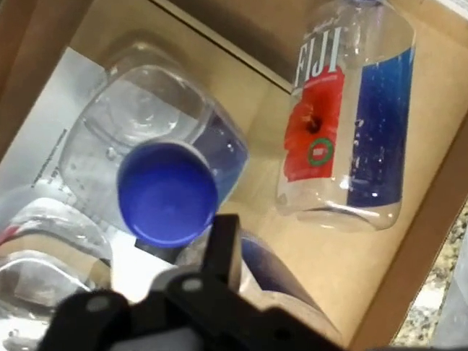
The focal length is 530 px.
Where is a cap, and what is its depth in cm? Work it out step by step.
Pixel: (167, 188)
Endpoints: (165, 141), (170, 247)
Size in the image = √((170 − 165)² + (247 − 141)²) = 106 px
Real size ≈ 3.3 cm
Depth = focal length × real size / size in the image = 530 × 3.3 / 106 = 16.5 cm
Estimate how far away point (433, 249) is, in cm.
40.8
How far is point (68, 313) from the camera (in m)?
0.104
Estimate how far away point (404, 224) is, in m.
0.432
